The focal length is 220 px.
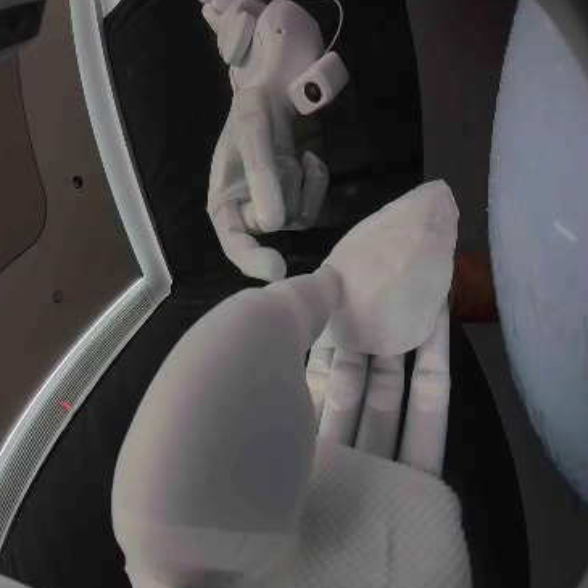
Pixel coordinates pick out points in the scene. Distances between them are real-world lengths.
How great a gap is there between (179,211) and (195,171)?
27.4 centimetres

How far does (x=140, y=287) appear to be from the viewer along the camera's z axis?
125.3 cm

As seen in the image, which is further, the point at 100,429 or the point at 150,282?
the point at 150,282

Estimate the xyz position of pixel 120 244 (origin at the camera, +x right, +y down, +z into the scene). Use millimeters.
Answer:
(-1104, -296, 1114)

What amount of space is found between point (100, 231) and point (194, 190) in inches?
24.56

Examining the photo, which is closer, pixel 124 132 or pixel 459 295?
pixel 459 295

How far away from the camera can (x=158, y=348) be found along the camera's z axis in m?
1.02

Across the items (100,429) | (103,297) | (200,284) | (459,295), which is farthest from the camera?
(200,284)

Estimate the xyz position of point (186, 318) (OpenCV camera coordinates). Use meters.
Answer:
(-0.632, 0.103, 1.170)

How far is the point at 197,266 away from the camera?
1.46 meters

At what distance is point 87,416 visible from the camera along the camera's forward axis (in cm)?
73.9

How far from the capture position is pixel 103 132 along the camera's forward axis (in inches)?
36.73

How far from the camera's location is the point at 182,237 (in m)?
1.37

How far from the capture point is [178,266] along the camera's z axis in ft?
4.92

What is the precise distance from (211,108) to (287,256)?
30.95 inches

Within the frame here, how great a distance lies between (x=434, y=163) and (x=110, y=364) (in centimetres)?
165.7

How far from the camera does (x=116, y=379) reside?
0.91 meters

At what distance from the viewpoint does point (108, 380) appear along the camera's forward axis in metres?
0.91

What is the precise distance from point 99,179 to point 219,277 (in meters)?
0.97

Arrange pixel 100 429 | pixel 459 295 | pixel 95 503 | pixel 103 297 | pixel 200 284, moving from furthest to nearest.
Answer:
pixel 200 284
pixel 103 297
pixel 100 429
pixel 95 503
pixel 459 295

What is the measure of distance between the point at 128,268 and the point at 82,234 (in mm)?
355

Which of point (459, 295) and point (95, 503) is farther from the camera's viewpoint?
point (95, 503)

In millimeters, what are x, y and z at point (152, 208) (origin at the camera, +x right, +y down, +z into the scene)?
(-995, -523, 1321)
